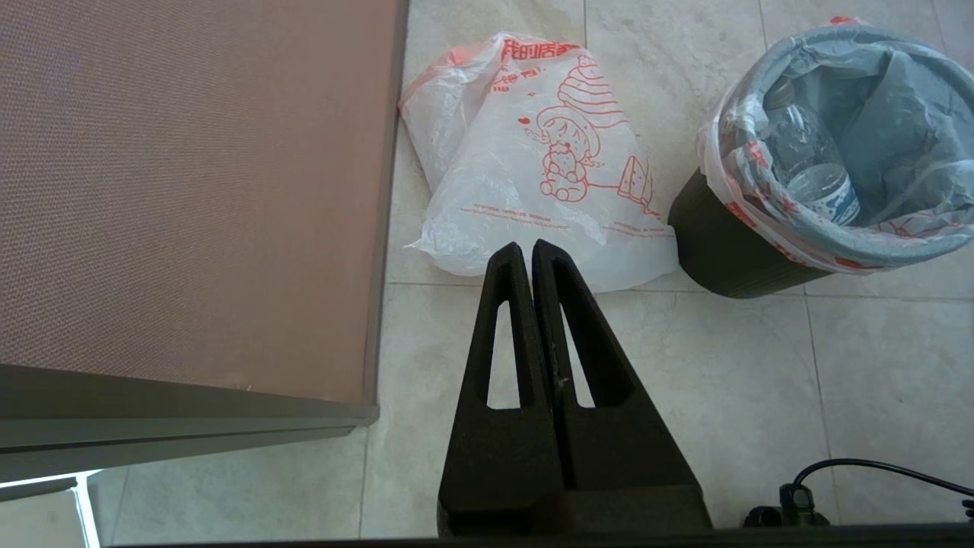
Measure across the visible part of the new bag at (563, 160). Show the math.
Real size ≈ 31.2 cm
Edge pixels: (422, 166), (646, 158)
Size in the image = sqrt((646 - 422)^2 + (166 - 158)^2) = 224 px
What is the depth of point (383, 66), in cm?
67.6
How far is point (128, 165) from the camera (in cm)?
20.7
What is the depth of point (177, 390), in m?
0.236
